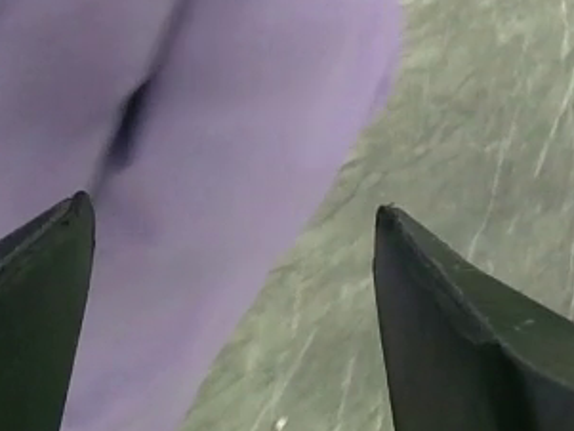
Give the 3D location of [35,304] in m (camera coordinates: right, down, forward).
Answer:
(-0.038, 0.013, 0.113)

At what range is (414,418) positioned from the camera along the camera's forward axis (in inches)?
4.46

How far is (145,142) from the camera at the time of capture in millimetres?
228

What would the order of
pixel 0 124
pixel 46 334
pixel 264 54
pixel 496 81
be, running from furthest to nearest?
pixel 496 81
pixel 264 54
pixel 0 124
pixel 46 334

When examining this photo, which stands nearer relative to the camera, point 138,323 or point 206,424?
point 138,323

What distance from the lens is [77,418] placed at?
1.011 feet

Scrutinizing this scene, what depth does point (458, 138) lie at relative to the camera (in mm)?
451

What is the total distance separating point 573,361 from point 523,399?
15 mm

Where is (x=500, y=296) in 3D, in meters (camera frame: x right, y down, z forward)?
(0.028, 0.010, 0.100)

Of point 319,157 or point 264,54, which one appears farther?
point 319,157

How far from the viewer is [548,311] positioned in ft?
0.318

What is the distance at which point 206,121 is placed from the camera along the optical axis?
0.765 ft

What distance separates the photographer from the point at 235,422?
0.397 m

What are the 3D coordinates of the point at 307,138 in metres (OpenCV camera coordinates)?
(0.007, -0.027, 0.261)

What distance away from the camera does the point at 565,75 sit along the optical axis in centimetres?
50.7

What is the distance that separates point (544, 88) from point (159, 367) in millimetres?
326

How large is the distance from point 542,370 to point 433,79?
14.43 inches

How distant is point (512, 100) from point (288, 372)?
0.726 feet

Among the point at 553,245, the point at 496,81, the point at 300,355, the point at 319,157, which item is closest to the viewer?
the point at 319,157

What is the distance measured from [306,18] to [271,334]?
0.678 ft

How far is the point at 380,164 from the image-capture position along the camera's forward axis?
1.360 ft

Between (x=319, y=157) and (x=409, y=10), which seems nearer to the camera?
(x=319, y=157)

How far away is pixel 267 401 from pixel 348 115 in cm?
19.5
